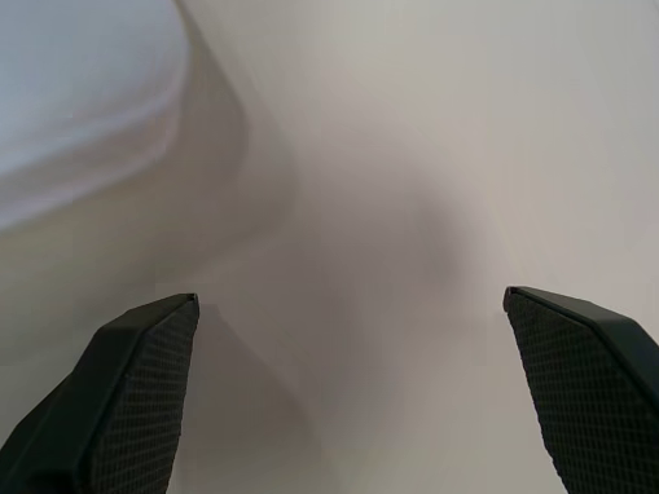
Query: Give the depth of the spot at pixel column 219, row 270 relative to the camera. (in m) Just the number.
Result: 0.10
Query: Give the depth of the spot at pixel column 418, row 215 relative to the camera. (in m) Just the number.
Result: 0.12
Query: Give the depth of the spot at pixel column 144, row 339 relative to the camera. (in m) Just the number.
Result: 0.07
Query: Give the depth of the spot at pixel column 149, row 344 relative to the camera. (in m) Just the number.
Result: 0.07
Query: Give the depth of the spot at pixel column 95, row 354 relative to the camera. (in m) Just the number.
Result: 0.07
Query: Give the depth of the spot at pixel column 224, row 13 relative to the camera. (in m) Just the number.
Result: 0.11
